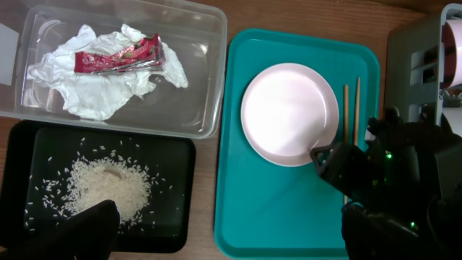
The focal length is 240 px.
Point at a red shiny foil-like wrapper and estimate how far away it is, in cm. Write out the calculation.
Location: (141, 57)
Edges: (74, 71), (162, 50)
Apparent size = sqrt((162 - 74)^2 + (71 - 50)^2) = 90 px
Physical size ≈ 13.3 cm
Depth = focal length * physical size / apparent size = 240 * 13.3 / 90 = 35.5 cm
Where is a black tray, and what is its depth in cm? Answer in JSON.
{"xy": [40, 140], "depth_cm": 37.6}
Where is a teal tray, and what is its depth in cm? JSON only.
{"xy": [278, 216], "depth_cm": 43.5}
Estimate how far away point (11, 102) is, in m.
0.354
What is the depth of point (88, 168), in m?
0.385
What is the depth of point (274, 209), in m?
0.435
